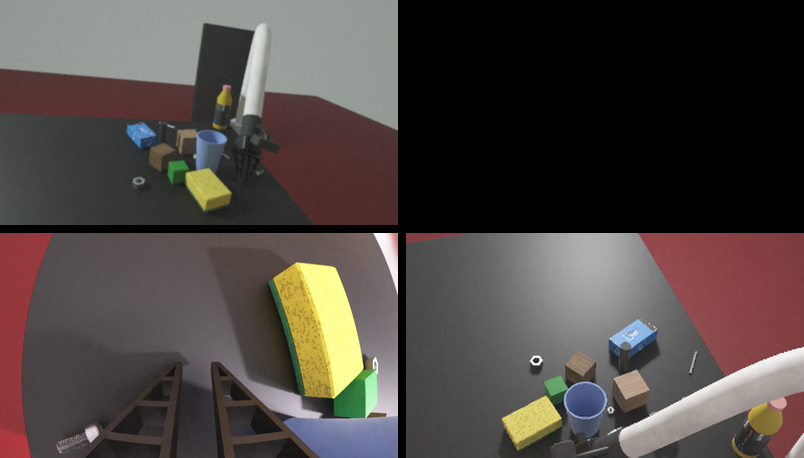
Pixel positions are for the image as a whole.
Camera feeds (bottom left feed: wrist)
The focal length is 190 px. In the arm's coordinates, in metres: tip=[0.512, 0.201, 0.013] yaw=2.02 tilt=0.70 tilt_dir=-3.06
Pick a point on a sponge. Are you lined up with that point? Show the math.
Sponge: at (317, 328)
Where the gripper would land if lowered vertically: (193, 366)
Gap right in the image ≈ 0.080 m
Gap up in the image ≈ 0.024 m
Image right, in the arm's axes = (cos(yaw), sin(yaw)) = (cos(2.02), sin(2.02)) = (-0.434, 0.901)
Image up, in the arm's axes = (-sin(yaw), cos(yaw)) = (-0.901, -0.434)
Move = gap right × image right + gap up × image up = 0.080 × (-0.434, 0.901) + 0.024 × (-0.901, -0.434) = (-0.056, 0.062) m
New position = tip + move = (0.512, 0.201) + (-0.056, 0.062) = (0.456, 0.263) m
Distance to move = √((-0.056)² + 0.062²) = 0.084 m
Lined up (within 0.02 m)? 0.084 ≥ 0.02, so no
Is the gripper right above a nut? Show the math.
Nut: at (370, 364)
Where the gripper would land if lowered vertically: (193, 366)
Gap right in the image ≈ 0.261 m
Gap up in the image ≈ -0.004 m
Image right, in the arm's axes = (cos(yaw), sin(yaw)) = (cos(2.02), sin(2.02)) = (-0.434, 0.901)
Image up, in the arm's axes = (-sin(yaw), cos(yaw)) = (-0.901, -0.434)
Move = gap right × image right + gap up × image up = 0.261 × (-0.434, 0.901) + (-0.004) × (-0.901, -0.434) = (-0.110, 0.237) m
New position = tip + move = (0.512, 0.201) + (-0.110, 0.237) = (0.402, 0.438) m
Distance to move = √((-0.110)² + 0.237²) = 0.261 m
Lined up (within 0.02 m)? 0.261 ≥ 0.02, so no
